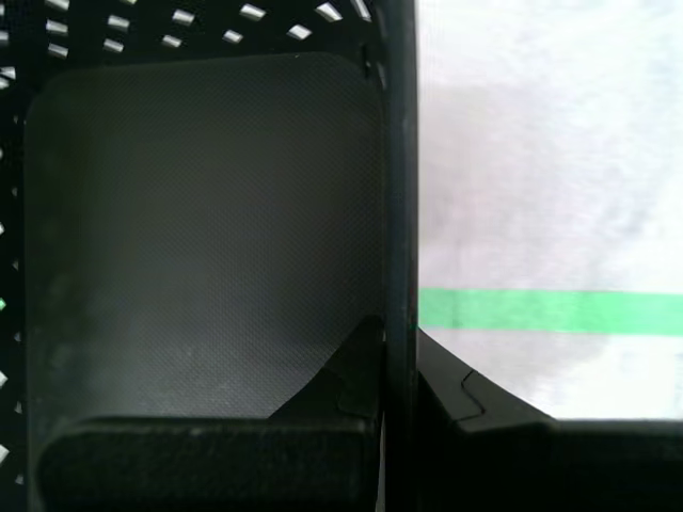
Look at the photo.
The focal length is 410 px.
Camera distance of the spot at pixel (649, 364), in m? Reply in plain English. The spot at pixel (649, 364) sits 0.185 meters from the camera.
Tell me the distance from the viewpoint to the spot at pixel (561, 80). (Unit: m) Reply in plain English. Measured from the camera, the spot at pixel (561, 80) is 0.200 meters away.
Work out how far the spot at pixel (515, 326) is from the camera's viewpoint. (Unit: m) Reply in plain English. The camera sees the spot at pixel (515, 326) at a depth of 0.195 meters.
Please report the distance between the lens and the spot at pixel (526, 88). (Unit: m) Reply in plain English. The depth of the spot at pixel (526, 88) is 0.202 meters.
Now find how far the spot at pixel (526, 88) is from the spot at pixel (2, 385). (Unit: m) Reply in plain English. The spot at pixel (2, 385) and the spot at pixel (526, 88) are 0.274 meters apart.
